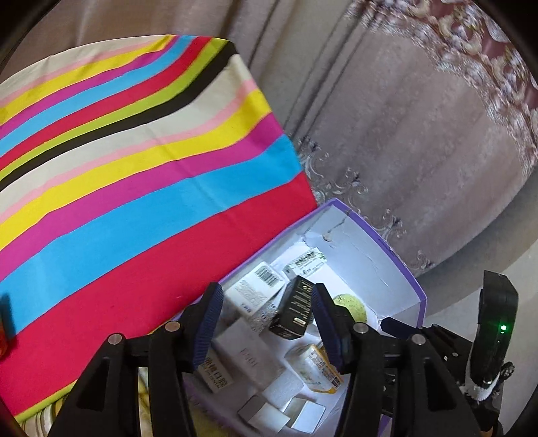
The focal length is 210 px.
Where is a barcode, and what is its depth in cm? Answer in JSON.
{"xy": [264, 273], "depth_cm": 23.8}
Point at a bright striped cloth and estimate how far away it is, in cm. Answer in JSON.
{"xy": [150, 167], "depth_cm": 22.4}
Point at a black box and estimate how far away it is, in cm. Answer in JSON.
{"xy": [292, 319], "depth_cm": 24.5}
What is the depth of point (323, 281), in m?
0.348
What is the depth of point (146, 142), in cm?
25.0
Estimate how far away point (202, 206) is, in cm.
21.7
